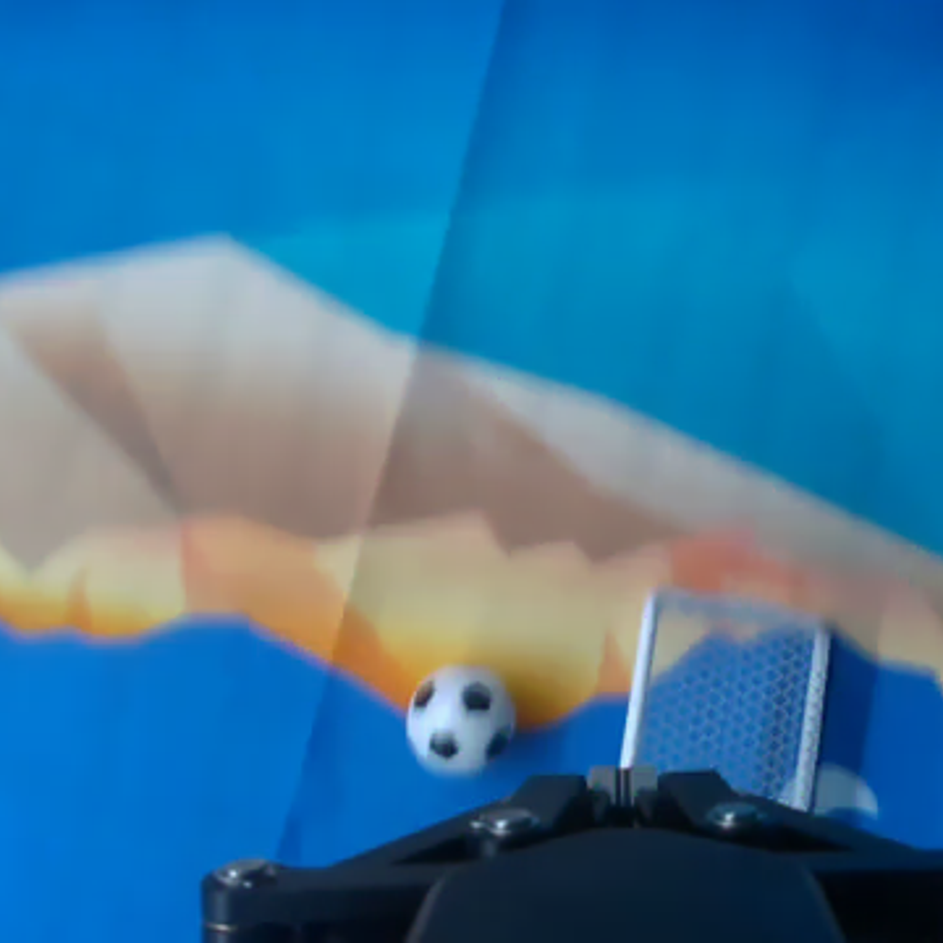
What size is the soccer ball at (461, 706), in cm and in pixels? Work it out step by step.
Real size ≈ 3.2 cm
Opposite edges: (461, 666), (461, 774)
Size in pixels = 774 - 666 = 108 px
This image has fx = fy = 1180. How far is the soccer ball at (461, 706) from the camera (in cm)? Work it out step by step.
Depth = focal length × real size / size in pixels = 1180 × 3.2 / 108 = 35.0 cm
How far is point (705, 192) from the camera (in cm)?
41.4
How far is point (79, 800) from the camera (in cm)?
38.7
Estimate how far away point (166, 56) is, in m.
0.418
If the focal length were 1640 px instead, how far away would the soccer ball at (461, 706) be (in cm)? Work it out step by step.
Depth = focal length × real size / size in pixels = 1640 × 3.2 / 108 = 48.6 cm
